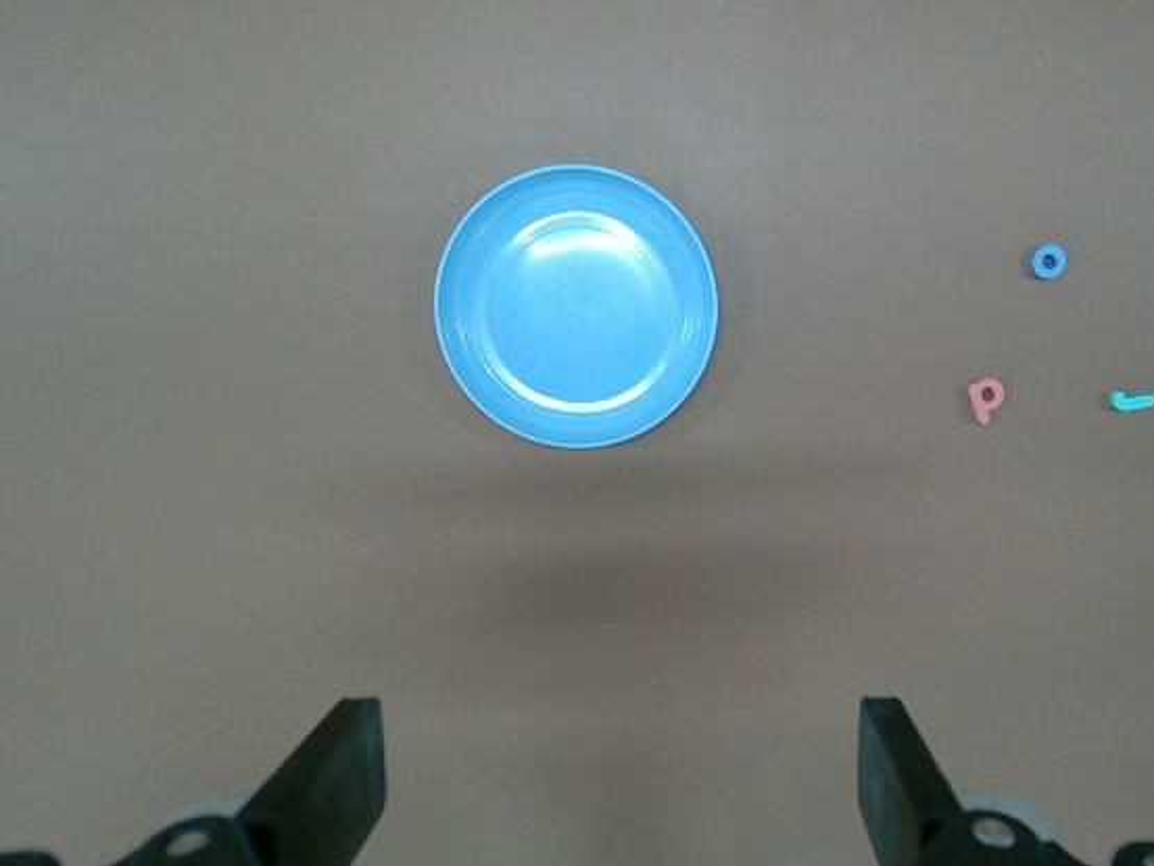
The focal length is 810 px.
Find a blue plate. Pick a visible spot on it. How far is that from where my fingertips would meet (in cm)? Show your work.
Where the fingertips would meet: pixel (623, 715), depth ≈ 16.4 cm
Blue plate: pixel (579, 307), depth ≈ 58.4 cm
Ahead = object depth − fingertip depth = 58.4 − 16.4 = 42.0 cm
Right of the fingertips ≈ -5.8 cm
Down from the fingertips ≈ -13.6 cm
Distance = √(ahead² + right² + down²) = √(42.0² + (-5.8)² + (-13.6)²) = 44.5 cm
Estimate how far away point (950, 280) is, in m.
0.60
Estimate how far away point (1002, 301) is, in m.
0.60
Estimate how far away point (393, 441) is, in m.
0.60
